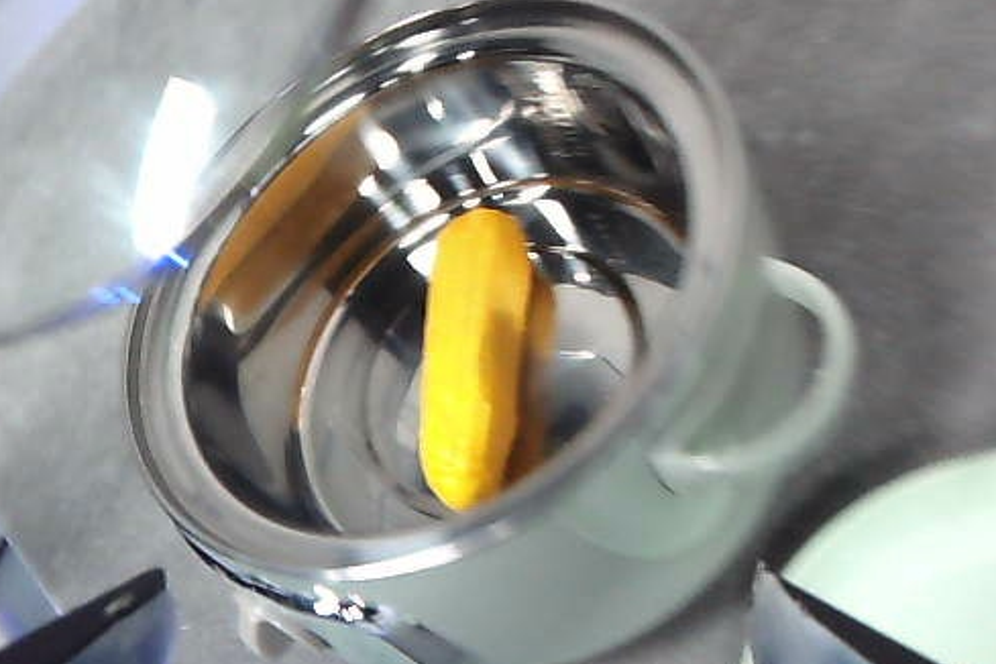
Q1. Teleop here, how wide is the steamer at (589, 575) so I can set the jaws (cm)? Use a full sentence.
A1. The width of the steamer at (589, 575) is 21.2 cm.

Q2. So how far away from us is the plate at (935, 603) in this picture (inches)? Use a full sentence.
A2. The plate at (935, 603) lies at roughly 12.7 in from the camera.

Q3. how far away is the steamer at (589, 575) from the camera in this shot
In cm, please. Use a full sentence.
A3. Relative to the camera, the steamer at (589, 575) sits at a depth of 29.4 cm.

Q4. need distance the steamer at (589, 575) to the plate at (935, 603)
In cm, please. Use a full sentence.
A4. Between the steamer at (589, 575) and the plate at (935, 603), the distance is 12.9 cm.

